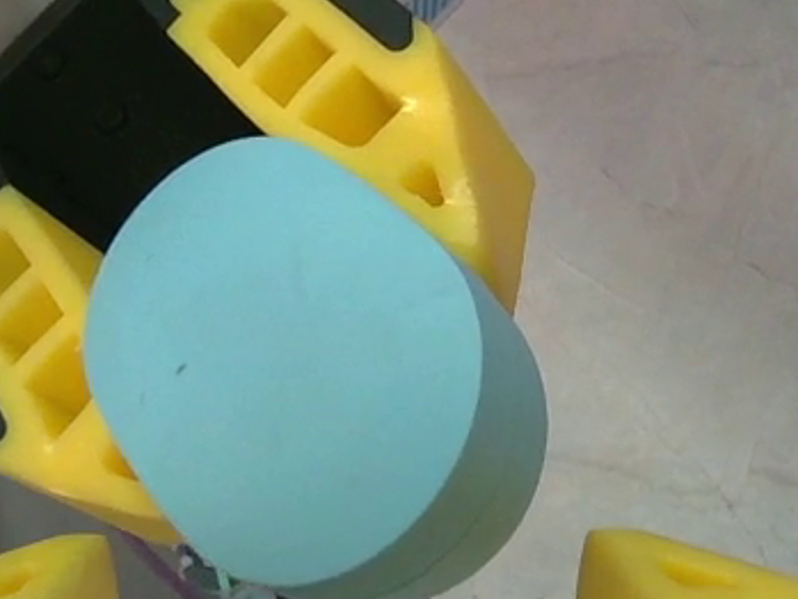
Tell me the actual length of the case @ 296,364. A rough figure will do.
2 in
